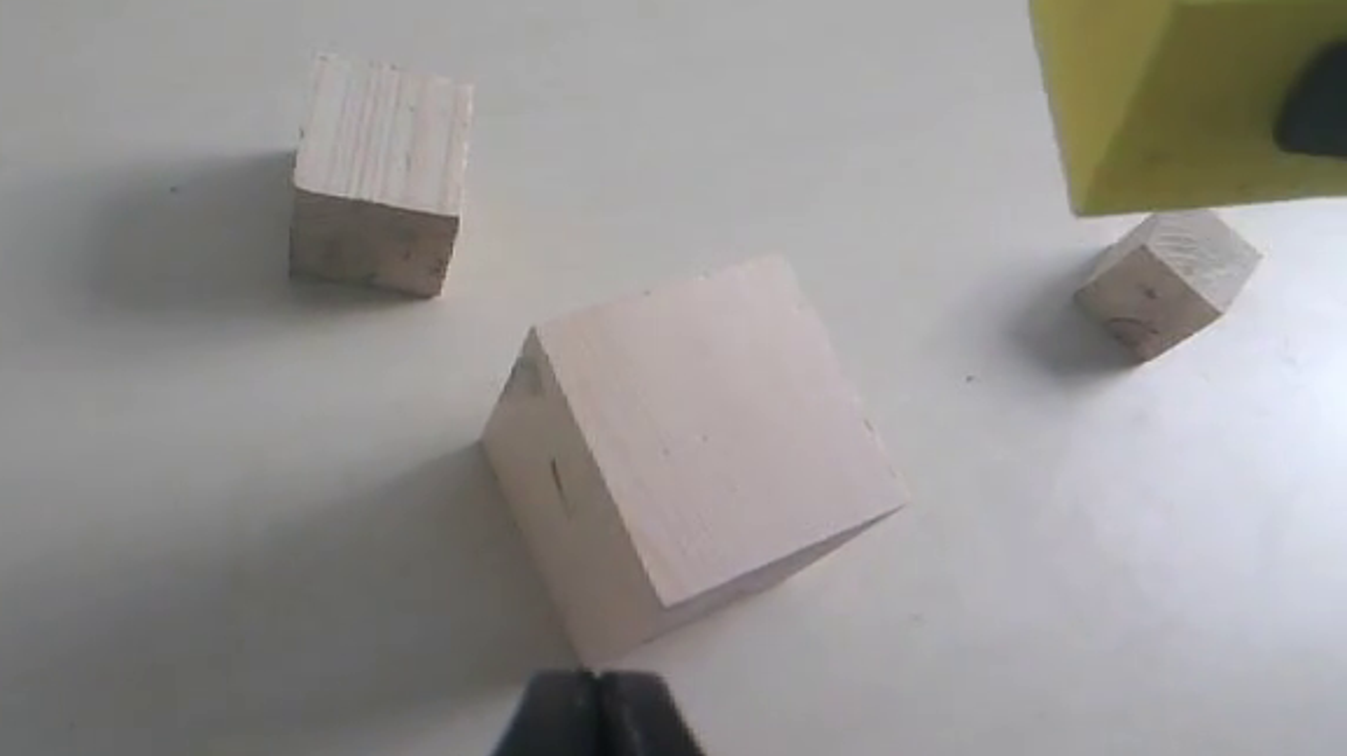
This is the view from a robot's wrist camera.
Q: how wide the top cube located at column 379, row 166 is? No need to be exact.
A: 5 cm
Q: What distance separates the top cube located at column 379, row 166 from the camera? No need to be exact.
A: 34 cm
